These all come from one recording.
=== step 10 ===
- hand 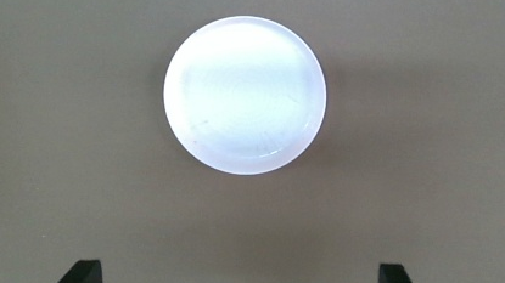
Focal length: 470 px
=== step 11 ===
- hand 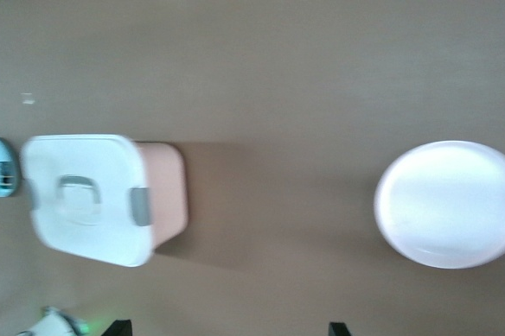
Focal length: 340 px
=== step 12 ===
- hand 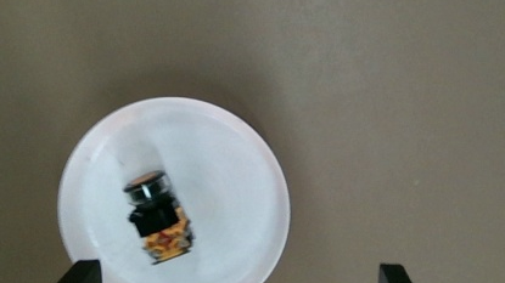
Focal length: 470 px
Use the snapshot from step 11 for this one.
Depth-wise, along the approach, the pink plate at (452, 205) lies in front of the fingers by 0.310 m.
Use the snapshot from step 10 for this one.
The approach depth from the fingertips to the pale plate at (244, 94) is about 0.386 m.
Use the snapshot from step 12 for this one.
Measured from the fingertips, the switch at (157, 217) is 0.216 m away.
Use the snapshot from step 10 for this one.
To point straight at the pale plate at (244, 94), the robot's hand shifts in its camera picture up.
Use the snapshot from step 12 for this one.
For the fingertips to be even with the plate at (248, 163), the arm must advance 0.217 m.
